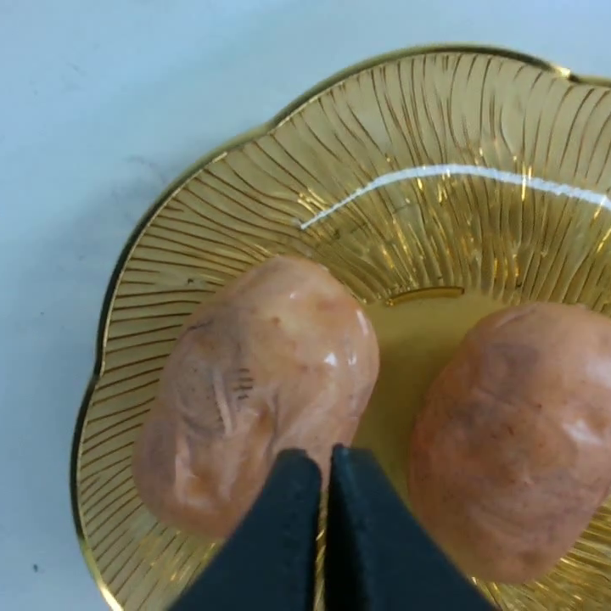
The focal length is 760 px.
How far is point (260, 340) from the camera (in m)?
0.20
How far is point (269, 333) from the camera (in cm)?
20.6
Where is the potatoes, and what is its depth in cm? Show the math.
Position in the image: (262, 391)
Edges: (200, 536), (318, 263)
Size in pixels = √((318 − 200)² + (536 − 263)²) = 297 px
Real size ≈ 8.4 cm
Distance = focal length × real size / size in pixels = 760 × 8.4 / 297 = 21.5 cm
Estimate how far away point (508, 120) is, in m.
0.22
